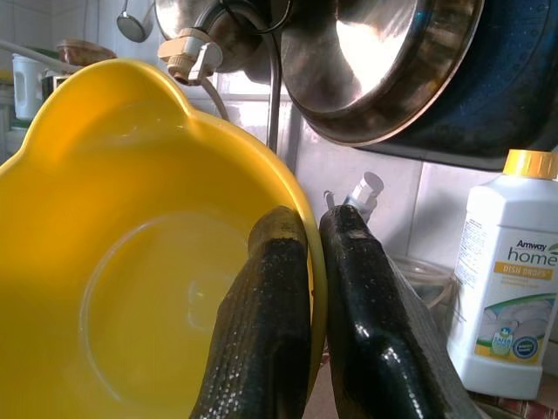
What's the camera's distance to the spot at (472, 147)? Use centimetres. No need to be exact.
37 centimetres
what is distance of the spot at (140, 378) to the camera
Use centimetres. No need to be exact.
15 centimetres
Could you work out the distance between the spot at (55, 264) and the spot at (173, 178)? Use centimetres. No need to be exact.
6 centimetres
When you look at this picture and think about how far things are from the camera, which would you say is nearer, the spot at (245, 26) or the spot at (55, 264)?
The spot at (55, 264)
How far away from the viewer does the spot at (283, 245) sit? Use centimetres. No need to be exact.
7 centimetres
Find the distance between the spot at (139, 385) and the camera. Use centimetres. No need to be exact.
14 centimetres
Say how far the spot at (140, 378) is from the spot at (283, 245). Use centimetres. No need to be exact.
11 centimetres
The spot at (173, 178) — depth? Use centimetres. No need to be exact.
15 centimetres
